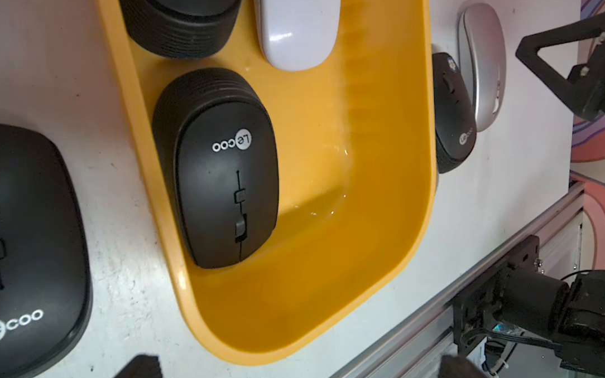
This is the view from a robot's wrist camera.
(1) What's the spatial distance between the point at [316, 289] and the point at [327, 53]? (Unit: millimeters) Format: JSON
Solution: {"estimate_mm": 130}
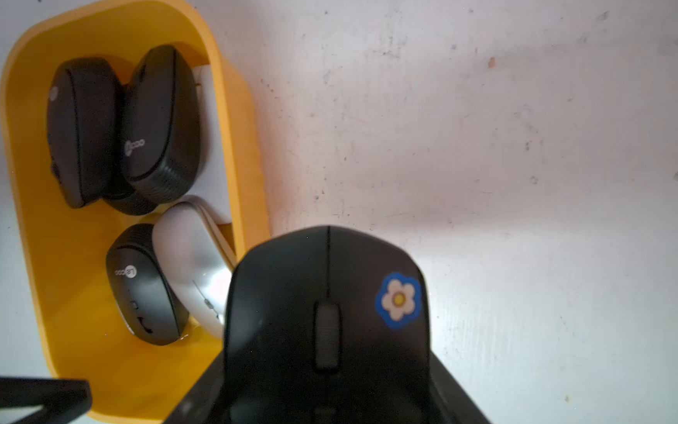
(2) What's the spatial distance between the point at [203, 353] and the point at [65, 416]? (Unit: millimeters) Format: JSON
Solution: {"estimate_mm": 94}
